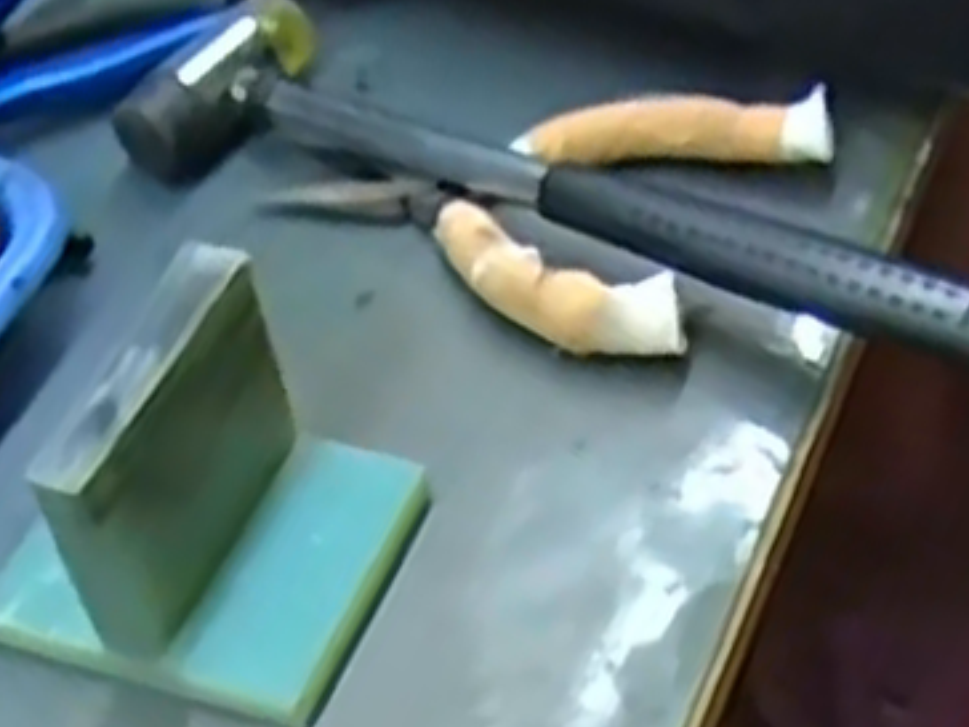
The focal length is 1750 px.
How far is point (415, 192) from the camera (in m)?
0.441
